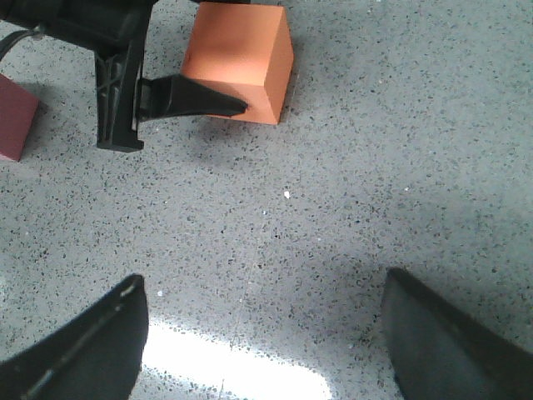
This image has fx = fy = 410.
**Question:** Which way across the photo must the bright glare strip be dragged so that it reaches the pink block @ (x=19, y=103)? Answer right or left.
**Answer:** Left.

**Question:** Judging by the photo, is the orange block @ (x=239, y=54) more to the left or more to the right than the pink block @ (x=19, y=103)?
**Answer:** Right.

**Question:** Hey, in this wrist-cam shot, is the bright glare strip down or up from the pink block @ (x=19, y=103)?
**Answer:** Down.

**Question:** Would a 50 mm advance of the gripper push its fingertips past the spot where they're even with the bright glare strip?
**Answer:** No.

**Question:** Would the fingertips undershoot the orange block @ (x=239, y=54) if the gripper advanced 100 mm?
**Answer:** Yes.

